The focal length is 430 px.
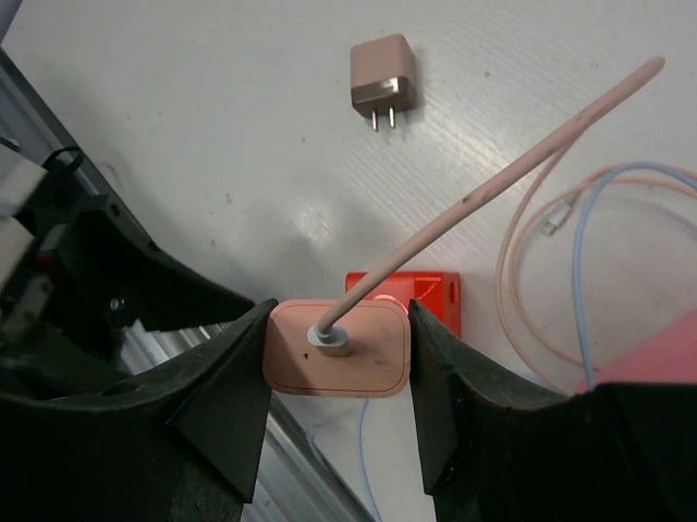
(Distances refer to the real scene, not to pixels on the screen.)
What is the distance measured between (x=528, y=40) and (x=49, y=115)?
485mm

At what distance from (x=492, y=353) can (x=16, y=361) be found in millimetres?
247

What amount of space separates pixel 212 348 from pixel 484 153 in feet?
0.777

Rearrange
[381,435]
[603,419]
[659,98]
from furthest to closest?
[381,435], [659,98], [603,419]

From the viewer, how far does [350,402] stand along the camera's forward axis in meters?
0.314

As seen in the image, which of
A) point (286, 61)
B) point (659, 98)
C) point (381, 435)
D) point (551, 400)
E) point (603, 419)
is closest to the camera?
point (603, 419)

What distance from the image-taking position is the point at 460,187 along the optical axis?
28.9 centimetres

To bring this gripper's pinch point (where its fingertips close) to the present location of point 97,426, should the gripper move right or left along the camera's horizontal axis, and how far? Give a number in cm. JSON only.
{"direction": "left", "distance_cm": 2.4}

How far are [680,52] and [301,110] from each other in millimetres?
249

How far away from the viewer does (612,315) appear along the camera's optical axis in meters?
0.251

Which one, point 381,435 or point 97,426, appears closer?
point 97,426

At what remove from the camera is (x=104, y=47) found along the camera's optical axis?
432 millimetres

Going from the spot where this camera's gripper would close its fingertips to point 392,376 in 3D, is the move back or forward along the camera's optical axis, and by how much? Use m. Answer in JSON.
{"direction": "back", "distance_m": 0.029}

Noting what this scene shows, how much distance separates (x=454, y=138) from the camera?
11.47 inches

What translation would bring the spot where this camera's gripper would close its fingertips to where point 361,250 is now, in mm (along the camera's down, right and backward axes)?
(-24, 8, -166)

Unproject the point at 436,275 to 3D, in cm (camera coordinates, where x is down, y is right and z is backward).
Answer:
(1.0, 4.5, -24.6)

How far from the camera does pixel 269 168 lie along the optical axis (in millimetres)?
349

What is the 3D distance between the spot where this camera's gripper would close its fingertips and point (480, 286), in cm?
15.8

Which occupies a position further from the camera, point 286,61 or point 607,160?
point 286,61

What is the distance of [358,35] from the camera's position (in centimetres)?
32.2

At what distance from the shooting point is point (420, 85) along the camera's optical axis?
30.2 cm

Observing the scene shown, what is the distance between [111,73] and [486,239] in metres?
0.403

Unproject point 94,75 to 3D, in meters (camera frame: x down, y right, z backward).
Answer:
(-0.189, -0.272, -0.436)

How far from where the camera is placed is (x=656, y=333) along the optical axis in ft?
0.796

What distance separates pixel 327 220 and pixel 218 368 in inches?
9.61

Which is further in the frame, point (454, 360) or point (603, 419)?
point (454, 360)

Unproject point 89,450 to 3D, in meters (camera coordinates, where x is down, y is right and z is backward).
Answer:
(0.023, -0.031, -0.050)
